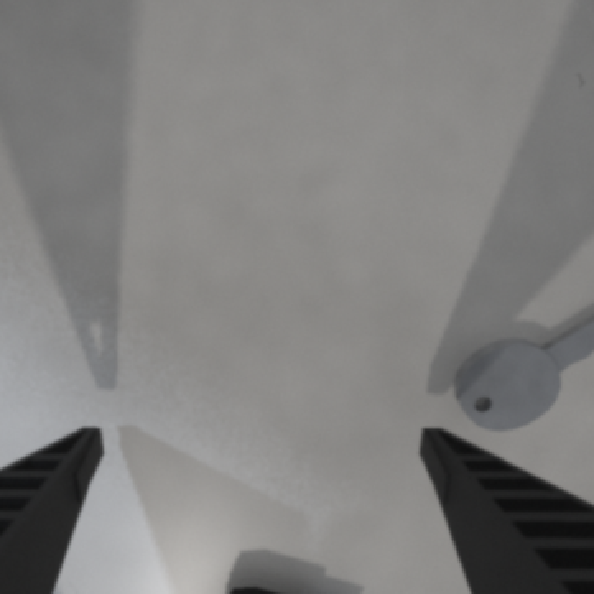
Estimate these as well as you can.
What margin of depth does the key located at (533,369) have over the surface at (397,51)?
0.022 m.
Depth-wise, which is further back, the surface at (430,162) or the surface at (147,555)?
The surface at (147,555).
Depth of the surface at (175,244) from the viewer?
0.105 m.
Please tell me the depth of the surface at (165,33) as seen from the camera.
0.091 m.
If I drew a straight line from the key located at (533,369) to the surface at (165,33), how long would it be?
0.101 m.
